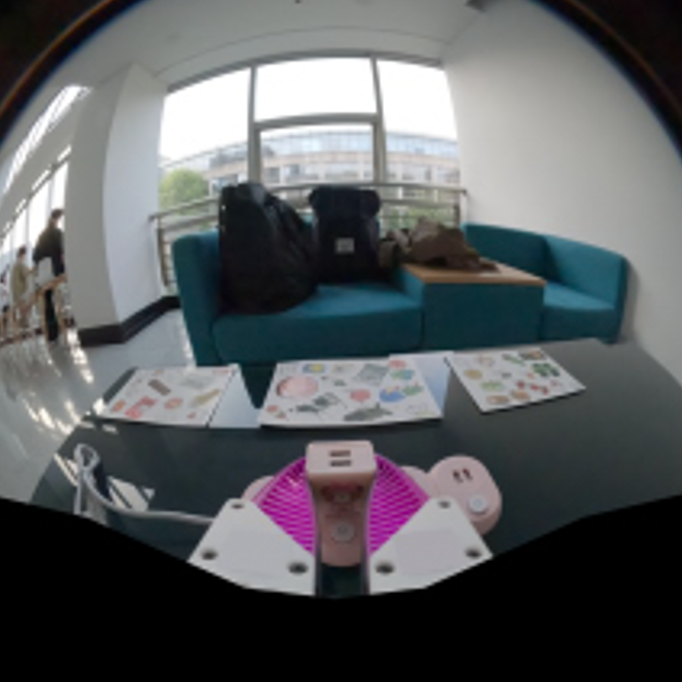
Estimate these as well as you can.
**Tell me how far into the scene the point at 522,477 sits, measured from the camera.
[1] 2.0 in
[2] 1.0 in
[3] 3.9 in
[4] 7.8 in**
[4]

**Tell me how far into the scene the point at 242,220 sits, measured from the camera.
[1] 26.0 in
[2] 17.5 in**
[1]

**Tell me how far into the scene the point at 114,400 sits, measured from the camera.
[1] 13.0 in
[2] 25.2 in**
[1]

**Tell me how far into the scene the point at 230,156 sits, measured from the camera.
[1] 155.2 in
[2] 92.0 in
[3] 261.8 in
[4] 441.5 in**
[2]

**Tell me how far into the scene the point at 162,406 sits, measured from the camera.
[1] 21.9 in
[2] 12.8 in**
[2]

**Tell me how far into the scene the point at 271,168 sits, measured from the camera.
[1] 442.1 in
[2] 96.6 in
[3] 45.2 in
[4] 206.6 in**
[2]

